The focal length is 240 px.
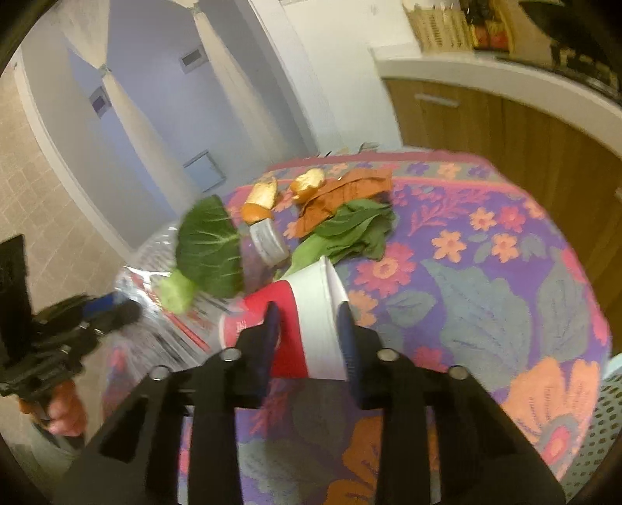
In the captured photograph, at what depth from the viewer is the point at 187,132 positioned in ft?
5.390

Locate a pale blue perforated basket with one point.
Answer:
(599, 427)

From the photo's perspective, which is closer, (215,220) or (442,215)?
(215,220)

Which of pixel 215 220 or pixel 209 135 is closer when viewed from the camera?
pixel 215 220

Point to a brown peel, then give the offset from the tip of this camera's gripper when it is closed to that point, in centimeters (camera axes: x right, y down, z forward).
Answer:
[342, 190], offset (2.8, -9.1, 7.8)

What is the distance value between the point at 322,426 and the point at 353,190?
18.1 centimetres

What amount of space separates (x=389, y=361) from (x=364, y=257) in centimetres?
12.8

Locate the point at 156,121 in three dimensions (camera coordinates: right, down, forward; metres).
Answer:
(-1.289, -1.099, 1.483)

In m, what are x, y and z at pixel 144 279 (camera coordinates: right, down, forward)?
(-0.127, 0.020, 0.151)

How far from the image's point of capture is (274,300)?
13.3cm

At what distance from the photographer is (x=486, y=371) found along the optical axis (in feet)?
0.320

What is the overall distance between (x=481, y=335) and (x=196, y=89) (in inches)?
84.67

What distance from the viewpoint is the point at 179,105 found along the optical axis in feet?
4.833

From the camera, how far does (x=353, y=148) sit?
0.354 metres

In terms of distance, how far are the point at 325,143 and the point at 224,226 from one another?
0.546 metres

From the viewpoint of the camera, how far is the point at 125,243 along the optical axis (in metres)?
0.665

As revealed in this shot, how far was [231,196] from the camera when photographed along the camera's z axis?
41.8 centimetres

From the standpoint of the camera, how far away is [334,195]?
0.685 feet

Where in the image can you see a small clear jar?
(268, 241)

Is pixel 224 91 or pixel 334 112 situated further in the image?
pixel 224 91
